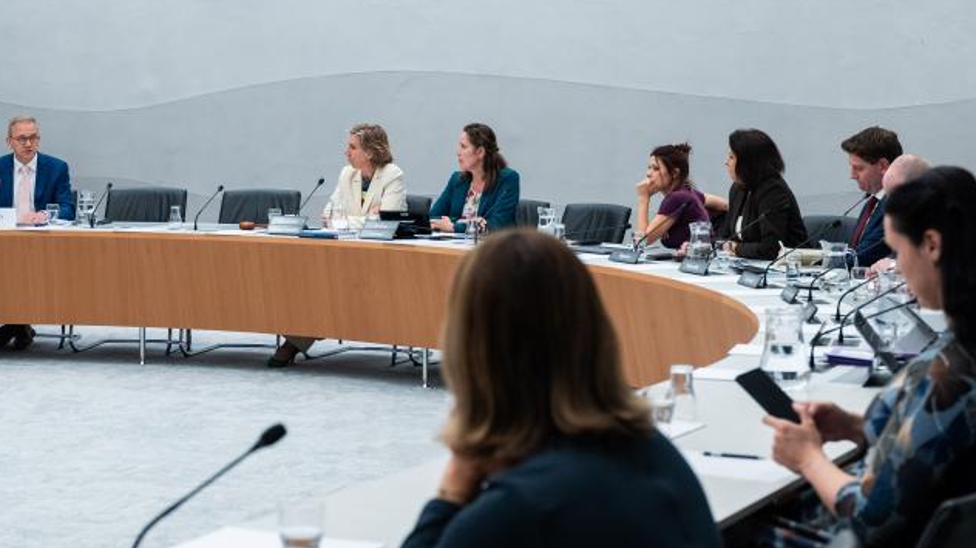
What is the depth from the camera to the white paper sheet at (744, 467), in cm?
291.2
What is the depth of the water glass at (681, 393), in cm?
329.1
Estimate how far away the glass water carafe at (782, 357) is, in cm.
370.5
